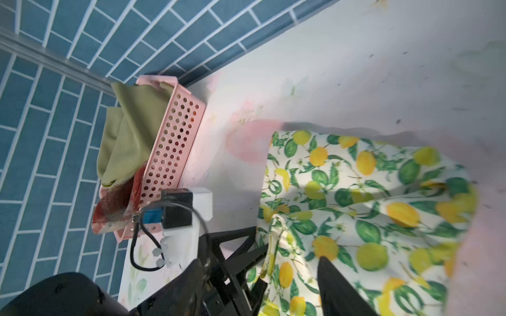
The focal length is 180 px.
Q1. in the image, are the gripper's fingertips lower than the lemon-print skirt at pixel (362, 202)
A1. Yes.

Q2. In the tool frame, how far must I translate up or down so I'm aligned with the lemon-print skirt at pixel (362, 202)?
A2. Down: 34 mm.

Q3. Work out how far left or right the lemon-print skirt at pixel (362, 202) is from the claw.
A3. Right: 117 mm.

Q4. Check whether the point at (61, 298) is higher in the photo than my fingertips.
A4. No.

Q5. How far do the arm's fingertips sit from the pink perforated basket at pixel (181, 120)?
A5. 360 mm.

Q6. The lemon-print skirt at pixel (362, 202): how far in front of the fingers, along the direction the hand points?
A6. 94 mm.

